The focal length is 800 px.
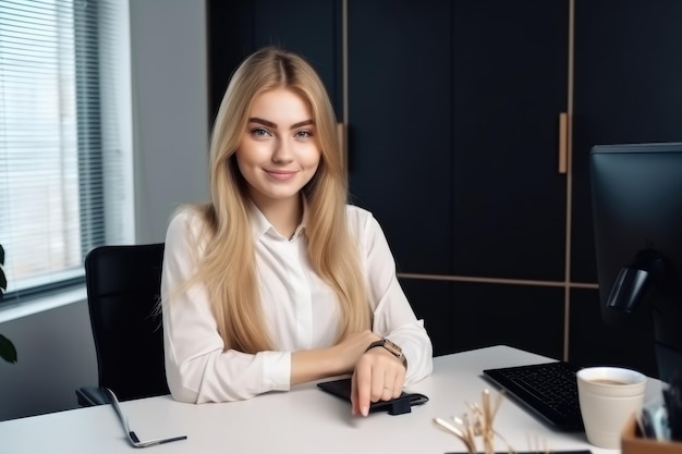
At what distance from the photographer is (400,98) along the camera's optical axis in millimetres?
3275

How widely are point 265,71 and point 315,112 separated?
135mm

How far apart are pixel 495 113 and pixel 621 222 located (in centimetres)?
191

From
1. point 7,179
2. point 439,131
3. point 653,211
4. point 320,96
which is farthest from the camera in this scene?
point 439,131

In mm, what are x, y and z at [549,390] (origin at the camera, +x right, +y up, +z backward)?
(354, -277, -1354)

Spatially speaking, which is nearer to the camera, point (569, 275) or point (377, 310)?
point (377, 310)

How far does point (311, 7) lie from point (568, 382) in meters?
2.42

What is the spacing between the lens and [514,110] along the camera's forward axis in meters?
3.06

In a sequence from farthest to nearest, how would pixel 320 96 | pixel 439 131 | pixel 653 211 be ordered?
pixel 439 131 > pixel 320 96 > pixel 653 211

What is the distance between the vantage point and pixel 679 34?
2.74 m

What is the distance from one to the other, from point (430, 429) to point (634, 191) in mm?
478

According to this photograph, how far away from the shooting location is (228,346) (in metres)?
1.65

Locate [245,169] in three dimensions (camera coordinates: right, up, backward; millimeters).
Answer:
(-198, 120, -1659)

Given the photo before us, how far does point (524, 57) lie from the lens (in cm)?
302

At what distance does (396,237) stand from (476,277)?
372mm

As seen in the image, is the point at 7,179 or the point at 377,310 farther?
the point at 7,179

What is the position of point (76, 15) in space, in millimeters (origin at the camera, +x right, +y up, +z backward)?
(-1008, 806, -3041)

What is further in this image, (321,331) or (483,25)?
(483,25)

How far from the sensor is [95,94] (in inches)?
125

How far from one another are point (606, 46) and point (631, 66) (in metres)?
0.12

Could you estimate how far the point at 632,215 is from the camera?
1.22 metres

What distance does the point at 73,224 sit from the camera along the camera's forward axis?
3.07m

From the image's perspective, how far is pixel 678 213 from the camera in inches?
45.1
